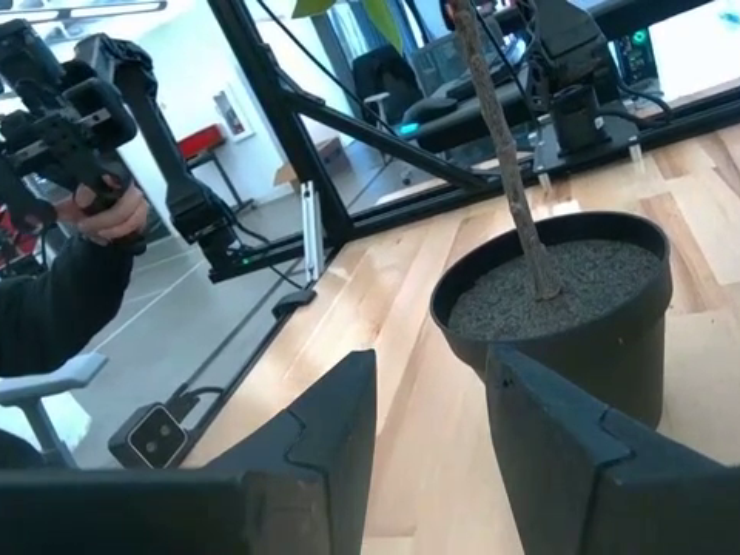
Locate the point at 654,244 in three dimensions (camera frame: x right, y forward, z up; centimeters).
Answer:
(14.2, 24.3, 1.7)

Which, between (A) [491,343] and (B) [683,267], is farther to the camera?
(B) [683,267]

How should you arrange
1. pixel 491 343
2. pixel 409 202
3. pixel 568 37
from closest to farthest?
pixel 491 343, pixel 568 37, pixel 409 202

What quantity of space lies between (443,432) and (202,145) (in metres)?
4.272

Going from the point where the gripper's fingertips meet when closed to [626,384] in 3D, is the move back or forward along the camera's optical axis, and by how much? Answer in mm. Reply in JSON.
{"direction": "forward", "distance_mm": 116}

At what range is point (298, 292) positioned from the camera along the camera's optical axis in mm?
665

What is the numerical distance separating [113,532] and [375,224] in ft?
2.352

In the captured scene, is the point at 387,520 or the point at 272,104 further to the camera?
the point at 272,104

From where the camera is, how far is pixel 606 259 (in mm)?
263

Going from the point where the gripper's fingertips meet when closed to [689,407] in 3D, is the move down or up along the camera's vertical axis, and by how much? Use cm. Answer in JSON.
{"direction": "down", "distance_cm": 5.2}

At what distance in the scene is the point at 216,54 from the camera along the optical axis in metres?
3.945

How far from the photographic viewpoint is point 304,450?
6.1 cm

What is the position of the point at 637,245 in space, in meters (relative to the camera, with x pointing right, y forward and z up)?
(0.142, 0.258, 0.017)

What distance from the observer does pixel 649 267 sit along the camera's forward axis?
0.782 feet

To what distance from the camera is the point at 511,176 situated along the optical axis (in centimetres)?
23.5

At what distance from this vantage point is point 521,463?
0.084m

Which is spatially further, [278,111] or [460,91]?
[460,91]

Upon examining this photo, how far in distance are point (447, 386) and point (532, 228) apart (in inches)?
6.46

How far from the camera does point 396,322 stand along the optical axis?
0.489 metres

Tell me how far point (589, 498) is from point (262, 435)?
0.043m

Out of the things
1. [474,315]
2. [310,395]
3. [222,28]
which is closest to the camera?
[310,395]

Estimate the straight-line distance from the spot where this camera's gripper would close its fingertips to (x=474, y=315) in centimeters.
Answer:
17.0

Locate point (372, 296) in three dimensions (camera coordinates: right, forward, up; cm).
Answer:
(0.3, 56.5, -2.2)

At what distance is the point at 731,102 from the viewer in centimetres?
55.6

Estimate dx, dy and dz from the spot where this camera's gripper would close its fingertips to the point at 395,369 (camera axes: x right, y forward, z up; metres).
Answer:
(0.007, 0.312, -0.058)

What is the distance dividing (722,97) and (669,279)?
1.638 feet

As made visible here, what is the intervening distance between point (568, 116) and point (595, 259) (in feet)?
1.309
